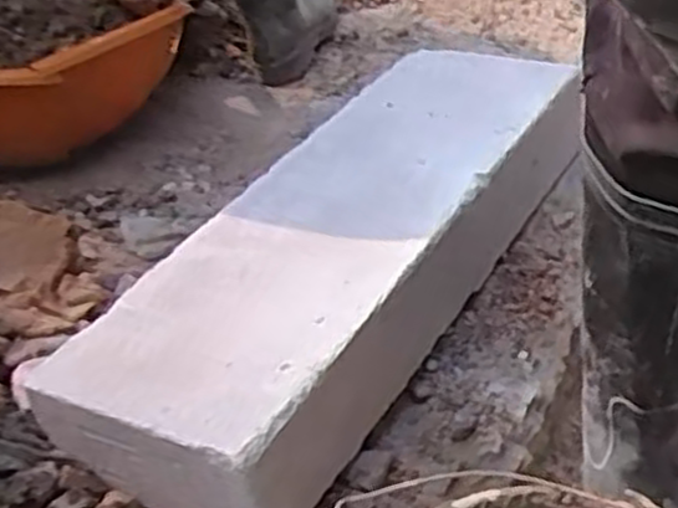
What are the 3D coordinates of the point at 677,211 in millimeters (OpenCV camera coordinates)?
(188, -24, 507)

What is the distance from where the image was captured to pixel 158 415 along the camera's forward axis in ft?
2.02

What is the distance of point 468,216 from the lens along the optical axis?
0.78 meters

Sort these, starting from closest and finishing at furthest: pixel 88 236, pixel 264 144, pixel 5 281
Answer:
pixel 5 281, pixel 88 236, pixel 264 144

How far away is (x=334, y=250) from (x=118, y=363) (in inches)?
7.38

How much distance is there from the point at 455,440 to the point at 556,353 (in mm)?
140

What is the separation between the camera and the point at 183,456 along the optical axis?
0.61 metres

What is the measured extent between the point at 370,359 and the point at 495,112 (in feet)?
1.04

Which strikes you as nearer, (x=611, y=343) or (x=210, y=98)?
(x=611, y=343)

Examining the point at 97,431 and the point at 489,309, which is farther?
the point at 489,309

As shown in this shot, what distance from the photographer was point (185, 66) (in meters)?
1.25

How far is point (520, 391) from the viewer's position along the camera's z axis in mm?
756

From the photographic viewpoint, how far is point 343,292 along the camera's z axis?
69.9 cm

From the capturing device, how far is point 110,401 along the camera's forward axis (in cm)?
63.0

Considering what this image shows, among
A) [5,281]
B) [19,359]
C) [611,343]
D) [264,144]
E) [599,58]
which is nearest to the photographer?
[599,58]

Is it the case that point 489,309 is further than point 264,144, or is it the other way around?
point 264,144

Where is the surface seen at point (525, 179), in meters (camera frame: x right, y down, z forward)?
(0.174, -0.070, 0.867)

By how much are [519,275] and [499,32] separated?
0.50 meters

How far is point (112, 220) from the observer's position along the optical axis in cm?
103.5

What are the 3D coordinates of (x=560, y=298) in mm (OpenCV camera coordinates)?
(198, 40, 826)

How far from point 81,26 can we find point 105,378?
75.9 cm

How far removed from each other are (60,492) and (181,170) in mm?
510

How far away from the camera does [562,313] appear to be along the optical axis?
0.82 m
